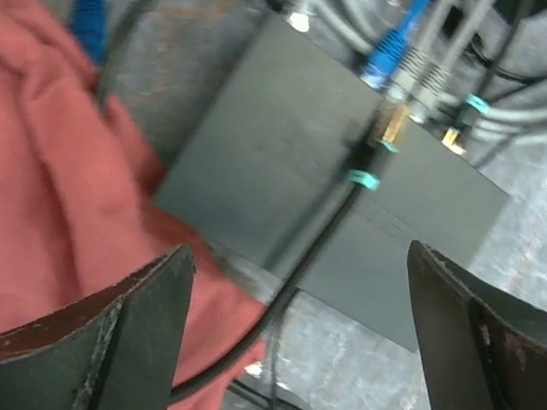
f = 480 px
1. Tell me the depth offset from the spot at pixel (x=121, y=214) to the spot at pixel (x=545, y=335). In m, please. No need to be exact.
-0.11 m.
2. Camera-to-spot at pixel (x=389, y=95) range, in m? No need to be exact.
0.23 m.
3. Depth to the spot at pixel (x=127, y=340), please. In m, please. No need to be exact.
0.09 m.
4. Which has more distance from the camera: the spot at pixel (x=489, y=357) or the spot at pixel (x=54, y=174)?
The spot at pixel (x=54, y=174).
